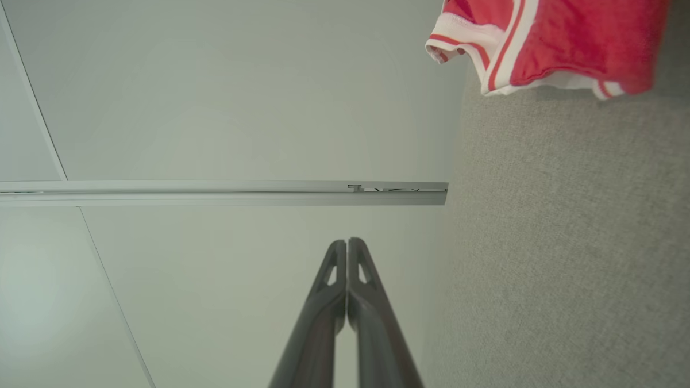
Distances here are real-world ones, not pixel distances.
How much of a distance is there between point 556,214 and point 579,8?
11.6 centimetres

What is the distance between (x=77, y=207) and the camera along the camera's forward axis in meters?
0.791

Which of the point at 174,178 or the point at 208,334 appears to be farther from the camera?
the point at 208,334

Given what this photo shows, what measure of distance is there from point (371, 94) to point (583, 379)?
0.630 m

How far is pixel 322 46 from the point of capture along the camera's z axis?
2.119 feet

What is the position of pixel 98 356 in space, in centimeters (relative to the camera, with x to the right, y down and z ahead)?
(-95.5, 62.6, 98.9)

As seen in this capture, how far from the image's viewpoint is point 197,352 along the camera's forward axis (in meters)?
0.974

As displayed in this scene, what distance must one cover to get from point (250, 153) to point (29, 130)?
0.603 m

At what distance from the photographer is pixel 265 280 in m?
0.864

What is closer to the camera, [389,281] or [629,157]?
[629,157]

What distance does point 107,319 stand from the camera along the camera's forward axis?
0.928 metres

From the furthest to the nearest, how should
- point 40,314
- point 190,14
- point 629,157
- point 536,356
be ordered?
point 40,314, point 190,14, point 536,356, point 629,157

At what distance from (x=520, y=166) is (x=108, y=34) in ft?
2.877

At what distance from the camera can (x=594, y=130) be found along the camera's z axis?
0.158m

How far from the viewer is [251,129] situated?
71.2cm

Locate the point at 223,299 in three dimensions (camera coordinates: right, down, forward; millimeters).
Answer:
(-405, 344, 893)

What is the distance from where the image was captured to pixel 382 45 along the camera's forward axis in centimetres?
64.0

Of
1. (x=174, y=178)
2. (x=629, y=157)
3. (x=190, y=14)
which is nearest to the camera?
(x=629, y=157)

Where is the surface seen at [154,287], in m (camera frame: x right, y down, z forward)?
(-0.630, 0.304, 0.884)

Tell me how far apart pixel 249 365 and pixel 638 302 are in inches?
45.37

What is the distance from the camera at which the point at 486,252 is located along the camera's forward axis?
26.8 cm

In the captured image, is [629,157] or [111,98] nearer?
[629,157]

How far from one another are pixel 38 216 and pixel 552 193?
1232 millimetres
